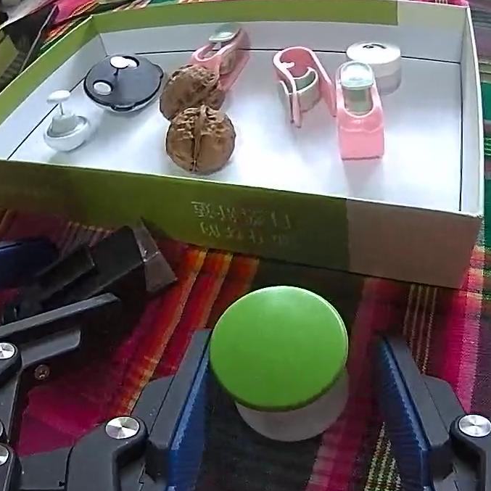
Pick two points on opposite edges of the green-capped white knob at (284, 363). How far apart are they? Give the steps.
True span ≈ 3.3 cm
Edges: (209, 363), (347, 363)
Apparent span = 347 - 209 = 138 px
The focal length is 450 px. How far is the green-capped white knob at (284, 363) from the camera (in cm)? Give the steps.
Distance from the camera = focal length × true span / apparent span = 450 × 3.3 / 138 = 10.8 cm
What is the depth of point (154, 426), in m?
0.080
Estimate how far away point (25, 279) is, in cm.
15.4
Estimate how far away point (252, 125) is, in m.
0.205
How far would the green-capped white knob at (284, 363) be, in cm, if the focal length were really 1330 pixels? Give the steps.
Distance from the camera = focal length × true span / apparent span = 1330 × 3.3 / 138 = 31.8 cm
